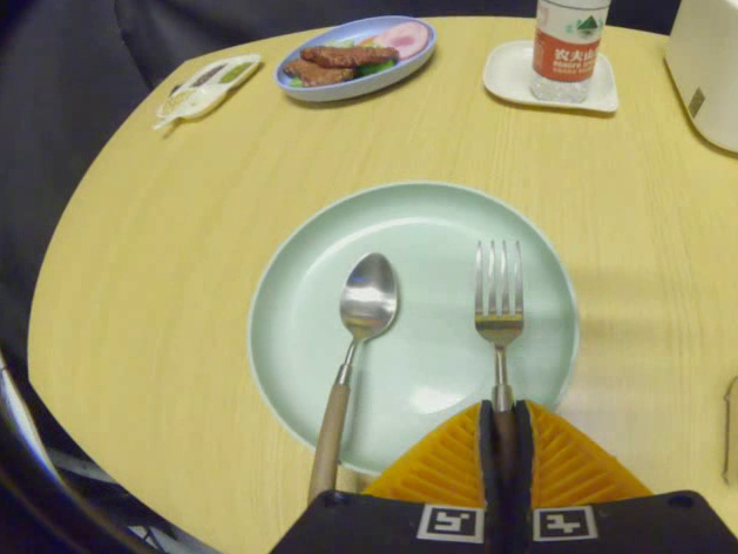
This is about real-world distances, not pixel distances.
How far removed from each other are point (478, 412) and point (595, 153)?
26.7 centimetres

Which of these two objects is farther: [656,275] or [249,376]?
[249,376]

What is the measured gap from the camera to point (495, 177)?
0.902ft

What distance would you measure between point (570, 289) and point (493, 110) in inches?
8.98

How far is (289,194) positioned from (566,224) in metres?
0.232

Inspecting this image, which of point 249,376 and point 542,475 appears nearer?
point 542,475

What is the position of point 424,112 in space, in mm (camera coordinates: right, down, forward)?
(43, -182, 334)

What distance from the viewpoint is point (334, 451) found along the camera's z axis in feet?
0.580

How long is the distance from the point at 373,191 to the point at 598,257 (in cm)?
16.5

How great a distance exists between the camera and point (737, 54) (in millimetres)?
131

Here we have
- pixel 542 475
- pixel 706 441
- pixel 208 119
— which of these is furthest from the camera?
pixel 208 119

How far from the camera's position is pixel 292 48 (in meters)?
0.501

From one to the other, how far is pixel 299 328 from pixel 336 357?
0.034 m

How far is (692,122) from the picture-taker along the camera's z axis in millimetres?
231

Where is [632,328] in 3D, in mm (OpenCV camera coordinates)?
(160, 42, 193)

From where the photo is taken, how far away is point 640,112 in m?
0.269

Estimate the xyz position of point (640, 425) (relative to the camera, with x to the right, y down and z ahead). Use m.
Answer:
(0.146, 0.109, 0.165)

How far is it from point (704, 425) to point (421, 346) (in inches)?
7.52

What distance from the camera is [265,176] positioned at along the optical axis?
13.64 inches

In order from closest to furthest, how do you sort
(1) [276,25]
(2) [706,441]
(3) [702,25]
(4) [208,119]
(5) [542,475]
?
(5) [542,475], (2) [706,441], (3) [702,25], (4) [208,119], (1) [276,25]

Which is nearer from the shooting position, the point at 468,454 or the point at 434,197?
the point at 468,454

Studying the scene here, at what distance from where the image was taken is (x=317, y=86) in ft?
1.171

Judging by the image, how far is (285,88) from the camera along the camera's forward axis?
37.1 centimetres
